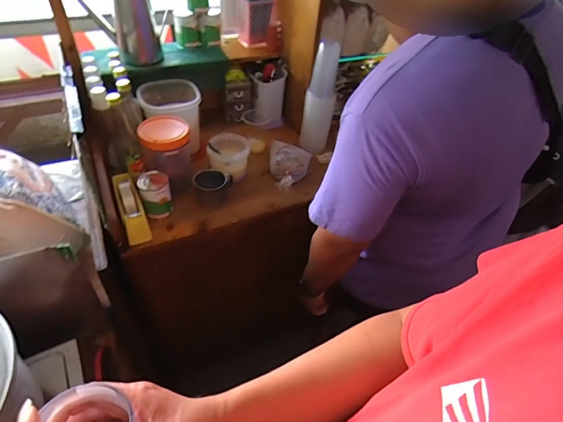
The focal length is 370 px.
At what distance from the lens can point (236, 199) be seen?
3.384 ft

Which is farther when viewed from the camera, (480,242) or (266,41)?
(266,41)

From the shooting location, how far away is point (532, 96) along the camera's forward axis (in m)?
0.55

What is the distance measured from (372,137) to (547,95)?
315 mm

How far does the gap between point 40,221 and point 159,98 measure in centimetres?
49.9

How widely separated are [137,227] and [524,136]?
2.654 feet

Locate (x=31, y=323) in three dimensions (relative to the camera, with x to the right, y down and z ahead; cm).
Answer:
(-51.8, 23.4, 76.7)

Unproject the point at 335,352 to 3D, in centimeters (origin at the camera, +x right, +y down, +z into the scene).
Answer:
(5.7, 14.7, 38.6)

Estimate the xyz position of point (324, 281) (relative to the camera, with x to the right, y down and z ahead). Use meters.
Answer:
(0.101, 0.166, 0.874)

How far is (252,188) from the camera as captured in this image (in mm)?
1068

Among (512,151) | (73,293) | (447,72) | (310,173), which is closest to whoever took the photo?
(447,72)

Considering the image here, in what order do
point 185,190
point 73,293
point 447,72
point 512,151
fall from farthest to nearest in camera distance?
point 185,190
point 73,293
point 512,151
point 447,72

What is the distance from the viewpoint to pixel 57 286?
77.8 cm

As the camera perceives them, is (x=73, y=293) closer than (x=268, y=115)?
Yes

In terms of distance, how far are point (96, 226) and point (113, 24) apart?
64.5 cm

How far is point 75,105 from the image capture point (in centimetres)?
82.2

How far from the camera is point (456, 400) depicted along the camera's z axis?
22.9cm

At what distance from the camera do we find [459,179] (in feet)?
2.09

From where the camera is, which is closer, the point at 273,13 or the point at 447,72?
the point at 447,72

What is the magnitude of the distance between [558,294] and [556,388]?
55 millimetres

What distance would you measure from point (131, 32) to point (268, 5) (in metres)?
0.45

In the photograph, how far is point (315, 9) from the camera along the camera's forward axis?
1.05m

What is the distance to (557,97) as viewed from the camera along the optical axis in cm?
63.1
